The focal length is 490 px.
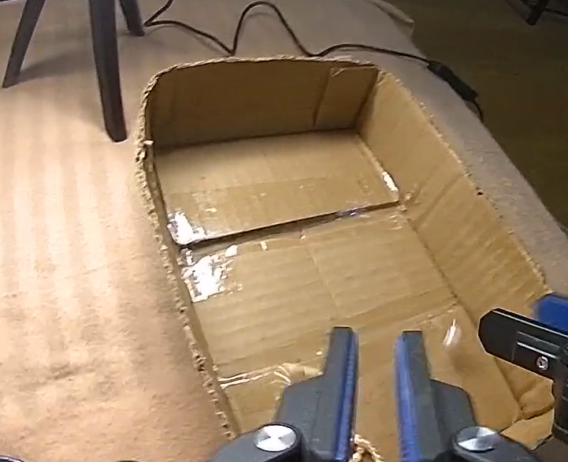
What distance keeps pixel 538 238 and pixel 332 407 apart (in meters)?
0.317

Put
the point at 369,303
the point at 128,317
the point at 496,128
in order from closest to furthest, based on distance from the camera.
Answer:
the point at 128,317, the point at 369,303, the point at 496,128

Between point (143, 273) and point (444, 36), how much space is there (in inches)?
49.21

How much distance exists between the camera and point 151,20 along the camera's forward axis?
16.33 inches

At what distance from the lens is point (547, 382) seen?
226 mm

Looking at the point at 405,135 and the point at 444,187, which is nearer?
the point at 444,187

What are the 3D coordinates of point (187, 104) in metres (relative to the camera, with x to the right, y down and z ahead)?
(-0.062, -0.078, 0.295)

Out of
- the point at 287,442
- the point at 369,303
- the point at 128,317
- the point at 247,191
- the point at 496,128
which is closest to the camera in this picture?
the point at 287,442

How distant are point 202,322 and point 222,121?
0.445 feet

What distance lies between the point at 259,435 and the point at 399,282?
219 millimetres

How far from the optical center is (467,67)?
1.157 m

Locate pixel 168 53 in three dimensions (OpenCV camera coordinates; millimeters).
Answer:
(-103, -150, 391)

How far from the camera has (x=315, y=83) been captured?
1.052ft

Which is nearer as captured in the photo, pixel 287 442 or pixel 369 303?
pixel 287 442

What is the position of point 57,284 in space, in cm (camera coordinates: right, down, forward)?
(-12.8, 2.9, 24.9)

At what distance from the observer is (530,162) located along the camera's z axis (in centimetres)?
96.0

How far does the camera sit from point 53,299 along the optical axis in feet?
0.798

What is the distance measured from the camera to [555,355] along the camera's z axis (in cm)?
14.2

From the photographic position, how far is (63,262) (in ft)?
0.846

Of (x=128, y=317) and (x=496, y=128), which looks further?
(x=496, y=128)

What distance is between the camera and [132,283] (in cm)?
25.9

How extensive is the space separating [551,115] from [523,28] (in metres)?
0.528

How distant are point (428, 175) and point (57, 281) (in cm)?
23.4
